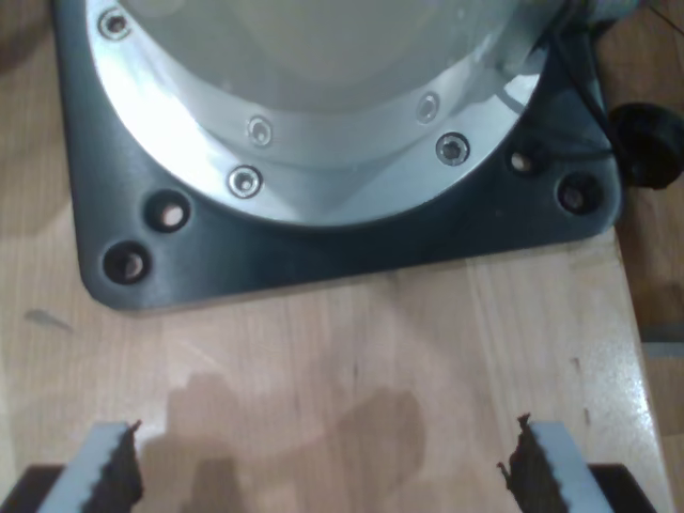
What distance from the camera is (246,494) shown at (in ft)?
0.563

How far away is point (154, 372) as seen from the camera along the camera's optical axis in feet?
0.573

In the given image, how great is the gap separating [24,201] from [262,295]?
70 mm

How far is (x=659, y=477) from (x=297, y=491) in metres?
0.096

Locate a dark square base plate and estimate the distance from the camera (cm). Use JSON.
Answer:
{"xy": [342, 251], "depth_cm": 17.4}

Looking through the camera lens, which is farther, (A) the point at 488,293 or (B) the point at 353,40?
(A) the point at 488,293

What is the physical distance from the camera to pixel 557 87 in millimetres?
181

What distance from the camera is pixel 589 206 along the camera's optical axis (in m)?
0.180

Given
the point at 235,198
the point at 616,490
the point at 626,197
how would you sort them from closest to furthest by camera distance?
the point at 616,490, the point at 235,198, the point at 626,197

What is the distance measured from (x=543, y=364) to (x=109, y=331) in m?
0.117

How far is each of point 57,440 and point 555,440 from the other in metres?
0.125

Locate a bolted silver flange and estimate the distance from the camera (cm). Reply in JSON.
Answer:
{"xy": [322, 140], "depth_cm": 15.5}

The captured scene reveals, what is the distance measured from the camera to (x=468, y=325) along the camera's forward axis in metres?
0.178

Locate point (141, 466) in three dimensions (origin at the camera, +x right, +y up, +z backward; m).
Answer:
(-0.053, -0.053, -0.171)

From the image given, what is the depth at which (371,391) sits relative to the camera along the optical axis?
0.175m

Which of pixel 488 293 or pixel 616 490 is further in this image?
pixel 488 293

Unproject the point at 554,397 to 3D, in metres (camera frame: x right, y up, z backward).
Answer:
(0.057, -0.036, -0.176)

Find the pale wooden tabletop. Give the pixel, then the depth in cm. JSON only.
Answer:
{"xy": [353, 364], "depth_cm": 17.6}

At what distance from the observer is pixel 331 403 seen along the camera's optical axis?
6.88 inches

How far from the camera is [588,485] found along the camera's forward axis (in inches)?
4.24
